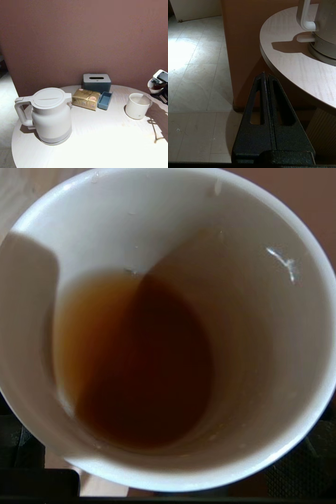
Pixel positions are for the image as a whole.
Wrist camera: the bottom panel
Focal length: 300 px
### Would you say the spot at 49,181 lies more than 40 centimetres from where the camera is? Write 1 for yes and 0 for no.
0

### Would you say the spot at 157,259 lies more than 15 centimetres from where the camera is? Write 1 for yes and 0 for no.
0

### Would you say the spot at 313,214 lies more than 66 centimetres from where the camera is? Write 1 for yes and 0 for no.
0

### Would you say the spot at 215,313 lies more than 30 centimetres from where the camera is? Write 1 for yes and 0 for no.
0

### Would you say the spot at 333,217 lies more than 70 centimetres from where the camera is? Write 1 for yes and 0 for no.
0

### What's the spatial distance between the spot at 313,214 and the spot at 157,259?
33.7 centimetres.

